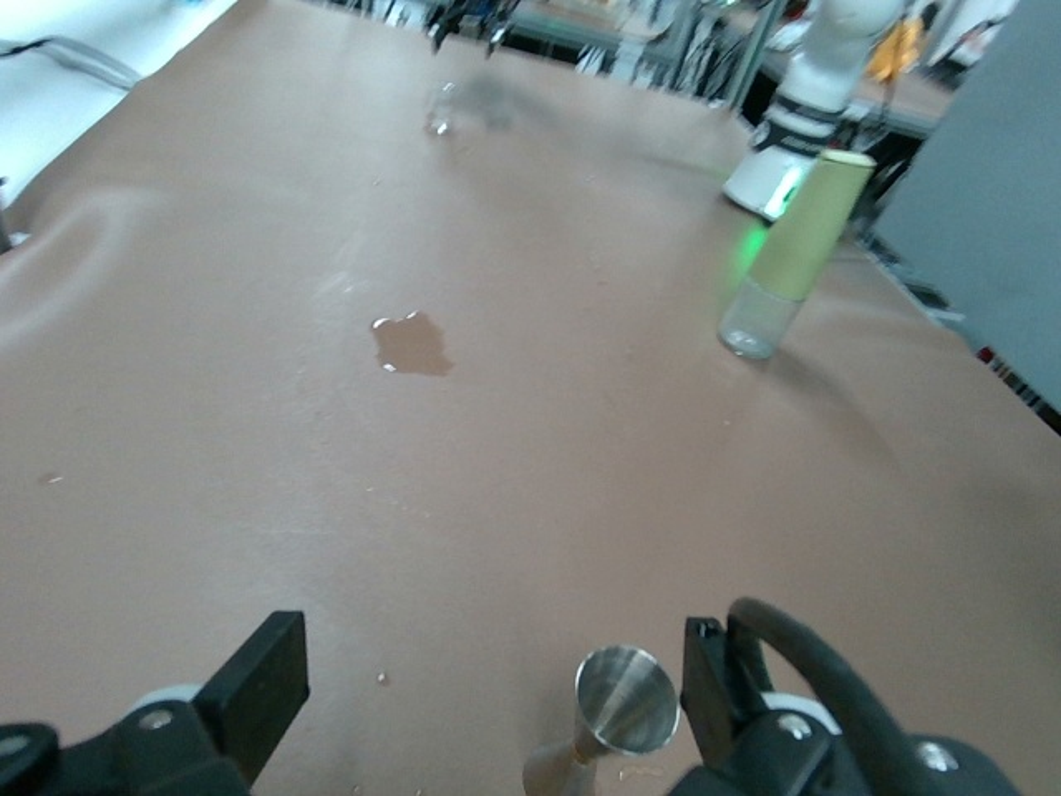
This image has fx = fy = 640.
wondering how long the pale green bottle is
240 millimeters.
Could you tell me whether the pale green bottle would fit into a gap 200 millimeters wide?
Yes.
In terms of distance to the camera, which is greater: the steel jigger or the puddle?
The puddle.
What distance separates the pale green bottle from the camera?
675 millimeters.
